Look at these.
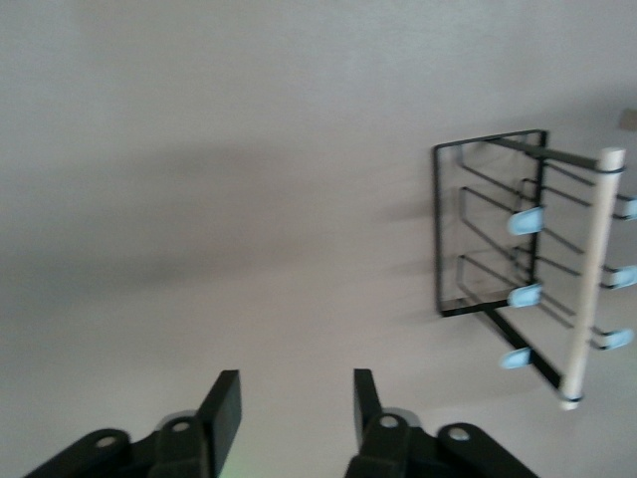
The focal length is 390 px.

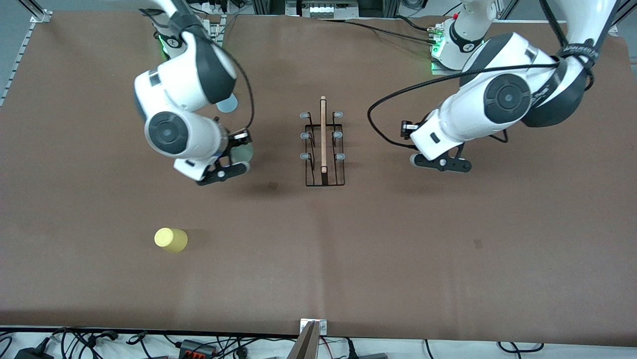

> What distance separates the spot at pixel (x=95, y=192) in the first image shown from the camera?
About 41.2 cm.
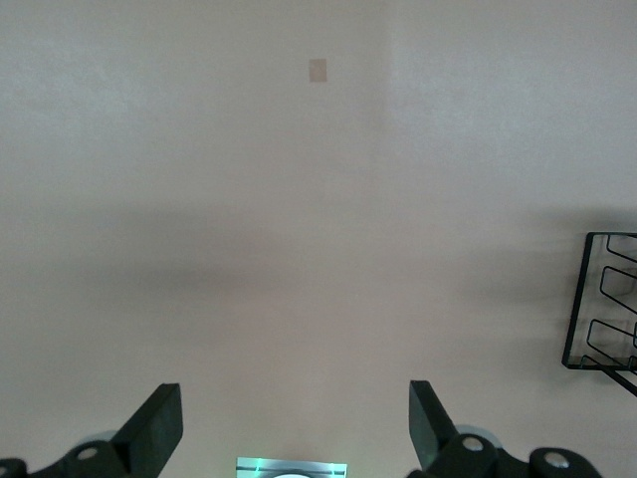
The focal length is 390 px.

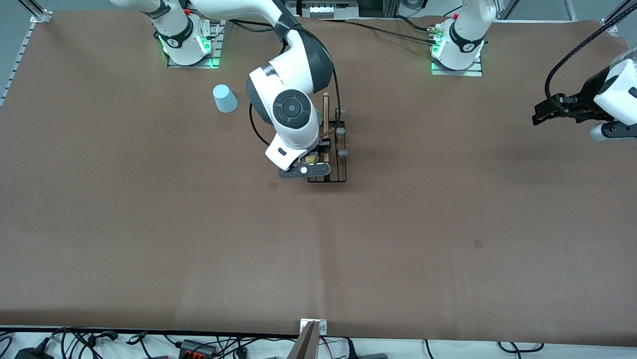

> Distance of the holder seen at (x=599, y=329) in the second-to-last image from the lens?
About 61.3 cm.
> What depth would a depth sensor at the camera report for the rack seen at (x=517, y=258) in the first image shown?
About 49.8 cm.
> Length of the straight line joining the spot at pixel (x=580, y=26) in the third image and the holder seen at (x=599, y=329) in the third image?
About 45.1 cm.
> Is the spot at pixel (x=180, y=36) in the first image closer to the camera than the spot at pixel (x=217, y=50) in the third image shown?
Yes.
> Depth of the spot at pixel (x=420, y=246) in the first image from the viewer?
About 47.8 cm.
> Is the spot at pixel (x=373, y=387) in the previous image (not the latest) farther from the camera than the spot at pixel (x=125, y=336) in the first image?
Yes.
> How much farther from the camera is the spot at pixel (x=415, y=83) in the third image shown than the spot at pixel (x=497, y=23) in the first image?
13.8 cm.
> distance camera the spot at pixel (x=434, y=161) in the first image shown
About 43.9 cm.
